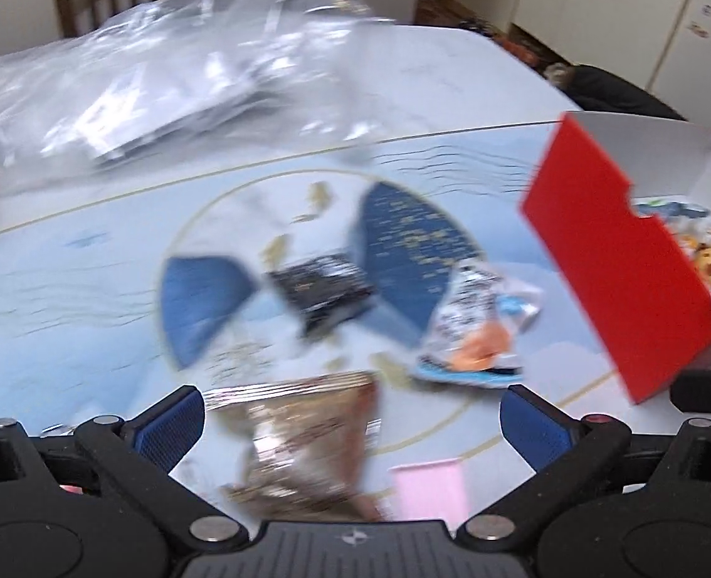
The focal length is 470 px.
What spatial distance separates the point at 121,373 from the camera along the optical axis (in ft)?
0.893

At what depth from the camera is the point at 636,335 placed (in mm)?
294

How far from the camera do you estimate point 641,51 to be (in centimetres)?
166.6

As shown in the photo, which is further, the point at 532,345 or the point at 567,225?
the point at 567,225

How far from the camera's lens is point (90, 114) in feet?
1.150

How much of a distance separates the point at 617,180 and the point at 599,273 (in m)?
0.074

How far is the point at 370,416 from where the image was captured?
0.259 metres

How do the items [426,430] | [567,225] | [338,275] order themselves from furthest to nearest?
[567,225] → [338,275] → [426,430]

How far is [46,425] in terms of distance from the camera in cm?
24.0

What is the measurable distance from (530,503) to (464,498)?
209 millimetres

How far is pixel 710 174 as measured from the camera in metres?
0.435

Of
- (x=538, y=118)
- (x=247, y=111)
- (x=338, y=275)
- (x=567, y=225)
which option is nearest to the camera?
(x=338, y=275)

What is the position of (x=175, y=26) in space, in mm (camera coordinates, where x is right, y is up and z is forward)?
(-191, 279, 417)

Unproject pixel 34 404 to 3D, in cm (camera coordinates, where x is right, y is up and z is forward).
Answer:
(-20.8, -7.6, 24.7)

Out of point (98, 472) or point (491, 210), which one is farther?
point (491, 210)

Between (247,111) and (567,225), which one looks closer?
(567,225)

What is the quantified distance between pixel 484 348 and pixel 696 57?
2.029 meters

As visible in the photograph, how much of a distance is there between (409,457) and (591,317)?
0.620 ft

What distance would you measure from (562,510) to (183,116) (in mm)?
405

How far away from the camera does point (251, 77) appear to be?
1.211 feet

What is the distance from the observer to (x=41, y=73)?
0.351m

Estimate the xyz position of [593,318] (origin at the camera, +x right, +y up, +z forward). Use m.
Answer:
(0.189, -0.024, 0.339)

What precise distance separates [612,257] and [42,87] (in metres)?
0.518
